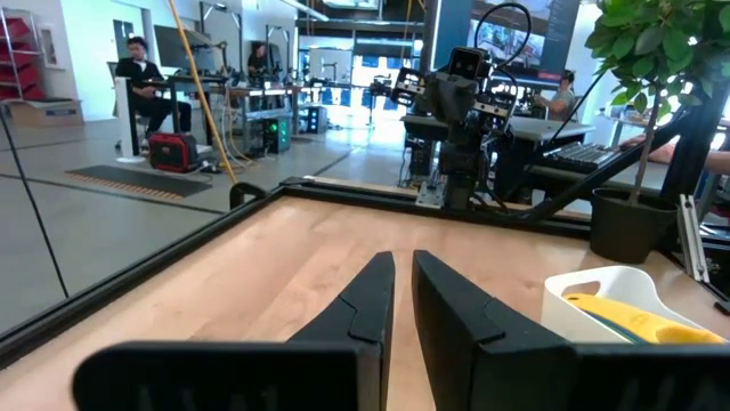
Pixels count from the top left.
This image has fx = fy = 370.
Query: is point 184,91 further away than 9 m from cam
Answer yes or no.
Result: No
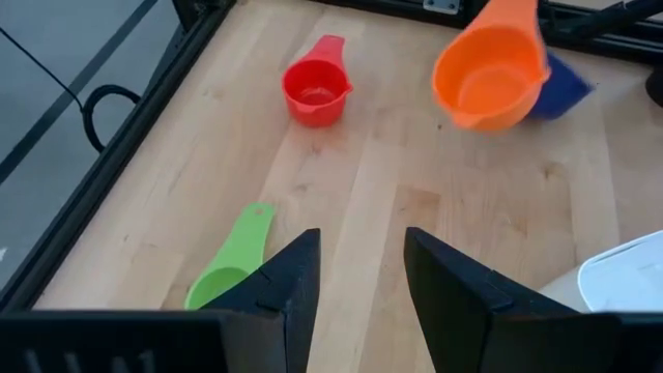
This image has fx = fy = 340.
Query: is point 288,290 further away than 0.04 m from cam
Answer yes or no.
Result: Yes
